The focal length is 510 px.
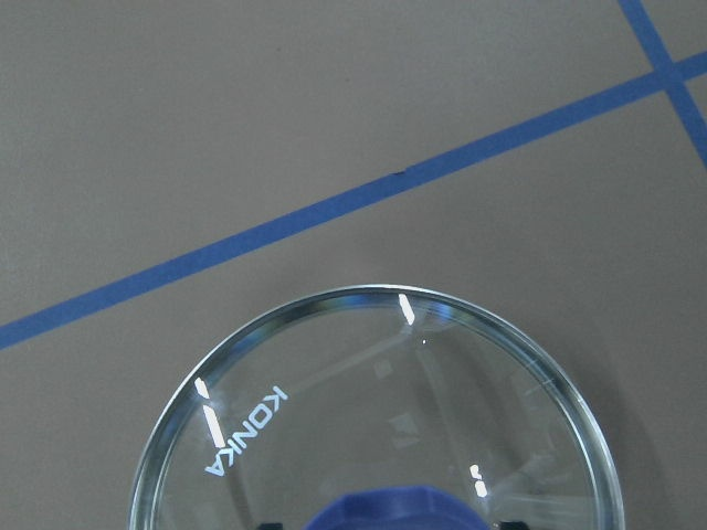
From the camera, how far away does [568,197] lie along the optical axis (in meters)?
0.234

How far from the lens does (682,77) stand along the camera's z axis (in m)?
0.239

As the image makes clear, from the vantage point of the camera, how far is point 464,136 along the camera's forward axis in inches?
9.43

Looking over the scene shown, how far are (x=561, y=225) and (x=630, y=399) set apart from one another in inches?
3.19

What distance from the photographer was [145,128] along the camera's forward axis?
0.245m

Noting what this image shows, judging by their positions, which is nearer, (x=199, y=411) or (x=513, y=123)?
(x=199, y=411)

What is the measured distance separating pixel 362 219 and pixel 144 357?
0.117 meters

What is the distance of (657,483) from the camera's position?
0.218 metres

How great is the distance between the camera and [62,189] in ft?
0.796

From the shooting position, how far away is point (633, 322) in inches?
8.91

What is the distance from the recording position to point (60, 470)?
0.745 feet

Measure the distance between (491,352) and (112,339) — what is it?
16.9 cm

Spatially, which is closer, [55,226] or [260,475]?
[260,475]

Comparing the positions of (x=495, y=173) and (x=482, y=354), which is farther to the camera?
(x=495, y=173)

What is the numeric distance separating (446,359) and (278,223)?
0.318 feet

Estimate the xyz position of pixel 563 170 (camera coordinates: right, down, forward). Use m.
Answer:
(0.097, -0.045, 0.236)

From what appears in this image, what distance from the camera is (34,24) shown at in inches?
9.99

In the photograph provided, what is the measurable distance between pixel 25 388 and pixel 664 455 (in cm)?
28.4

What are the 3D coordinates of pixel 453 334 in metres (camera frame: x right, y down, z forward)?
(0.042, 0.028, 0.217)

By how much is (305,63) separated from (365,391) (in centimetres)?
15.6

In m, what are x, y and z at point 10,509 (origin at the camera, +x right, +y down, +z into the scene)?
(-0.152, 0.108, 0.226)
